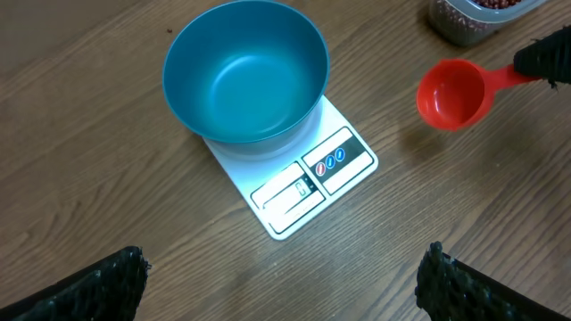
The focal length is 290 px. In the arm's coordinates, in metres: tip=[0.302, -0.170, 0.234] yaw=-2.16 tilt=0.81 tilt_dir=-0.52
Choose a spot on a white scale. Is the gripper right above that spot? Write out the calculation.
White scale: pixel (292, 177)
Where the gripper would land: (298, 266)
Gap right in the image ~ -0.007 m
Gap up in the image ~ 0.095 m
Image right, in the arm's axes = (cos(yaw), sin(yaw)) = (cos(-2.16), sin(-2.16)) = (-0.556, -0.831)
Image up, in the arm's axes = (-sin(yaw), cos(yaw)) = (0.831, -0.556)
Move = gap right * image right + gap up * image up = -0.007 * (-0.556, -0.831) + 0.095 * (0.831, -0.556) = (0.083, -0.047) m
Target = tip + move = (0.302, -0.170) + (0.083, -0.047) = (0.385, -0.217) m
Length of the move = sqrt(0.083**2 + (-0.047)**2) = 0.095 m
Lined up (within 0.02 m)? 0.095 >= 0.02, so no
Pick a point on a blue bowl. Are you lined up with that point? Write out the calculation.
Blue bowl: pixel (246, 69)
Where the gripper would land: (298, 266)
Gap right in the image ~ -0.063 m
Gap up in the image ~ 0.225 m
Image right, in the arm's axes = (cos(yaw), sin(yaw)) = (cos(-2.16), sin(-2.16)) = (-0.556, -0.831)
Image up, in the arm's axes = (-sin(yaw), cos(yaw)) = (0.831, -0.556)
Move = gap right * image right + gap up * image up = -0.063 * (-0.556, -0.831) + 0.225 * (0.831, -0.556) = (0.222, -0.073) m
Target = tip + move = (0.302, -0.170) + (0.222, -0.073) = (0.524, -0.243) m
Length of the move = sqrt(0.222**2 + (-0.073)**2) = 0.234 m
Lined up (within 0.02 m)? 0.234 >= 0.02, so no
